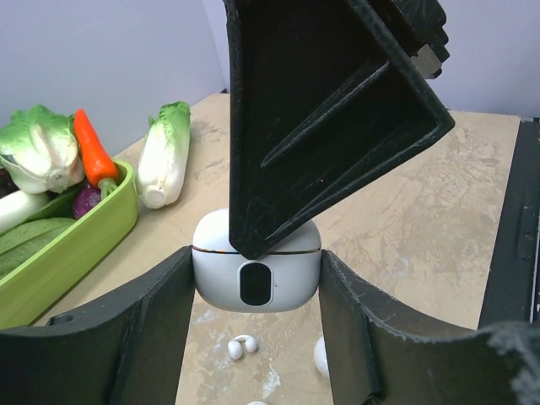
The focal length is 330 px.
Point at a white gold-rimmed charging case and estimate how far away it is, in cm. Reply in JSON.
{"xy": [280, 282], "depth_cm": 12.8}
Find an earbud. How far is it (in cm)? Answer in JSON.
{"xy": [250, 342], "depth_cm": 31.0}
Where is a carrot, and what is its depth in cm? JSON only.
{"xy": [99, 168], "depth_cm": 46.9}
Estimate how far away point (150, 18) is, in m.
0.702
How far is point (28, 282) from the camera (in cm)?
35.4
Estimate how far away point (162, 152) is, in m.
0.521
